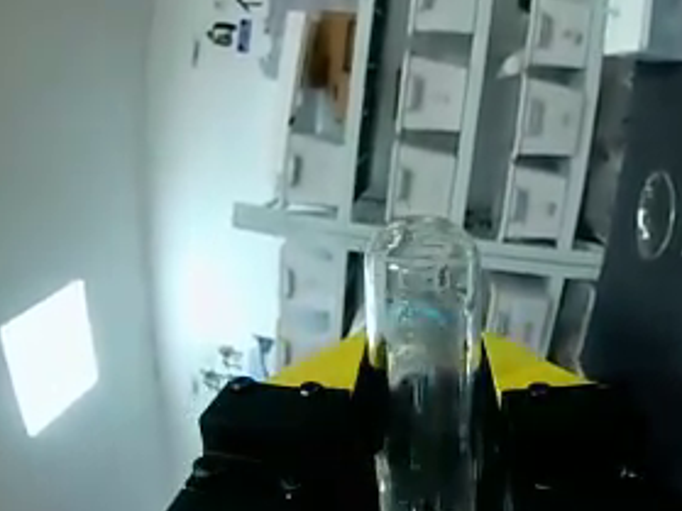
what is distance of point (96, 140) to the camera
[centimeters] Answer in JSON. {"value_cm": 227.8}
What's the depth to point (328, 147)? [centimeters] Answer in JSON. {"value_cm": 190.6}
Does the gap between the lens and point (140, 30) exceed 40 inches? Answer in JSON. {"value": true}
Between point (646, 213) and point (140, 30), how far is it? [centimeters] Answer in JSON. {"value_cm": 263.4}
